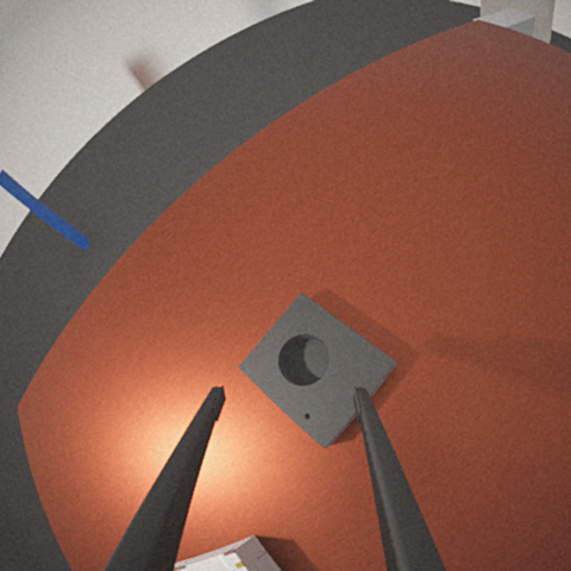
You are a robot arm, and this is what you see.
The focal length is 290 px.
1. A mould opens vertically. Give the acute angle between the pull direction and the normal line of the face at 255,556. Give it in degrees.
About 90°
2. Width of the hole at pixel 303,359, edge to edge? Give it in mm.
About 39 mm
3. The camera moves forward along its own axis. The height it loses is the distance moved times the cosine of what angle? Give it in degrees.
About 32°
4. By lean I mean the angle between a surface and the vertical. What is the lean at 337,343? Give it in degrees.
About 90°
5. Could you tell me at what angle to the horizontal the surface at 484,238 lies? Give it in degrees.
About 0°
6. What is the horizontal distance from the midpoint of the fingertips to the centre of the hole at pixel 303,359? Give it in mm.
About 33 mm
